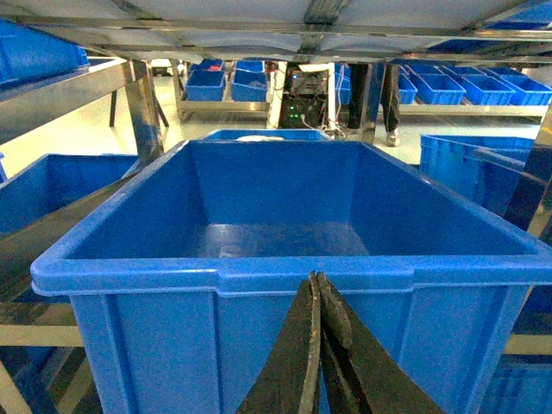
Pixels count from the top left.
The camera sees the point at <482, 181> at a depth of 66.1 centimeters.
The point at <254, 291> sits 20.5 centimeters from the camera.
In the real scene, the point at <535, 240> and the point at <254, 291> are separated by 21.4 centimeters, point to point.
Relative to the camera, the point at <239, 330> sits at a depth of 22.6 centimeters.
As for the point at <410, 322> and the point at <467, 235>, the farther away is the point at <467, 235>.
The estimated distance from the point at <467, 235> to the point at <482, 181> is 40.3 centimeters.
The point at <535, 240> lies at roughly 25.9 centimeters from the camera.
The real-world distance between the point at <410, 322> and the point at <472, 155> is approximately 68.2 centimeters.
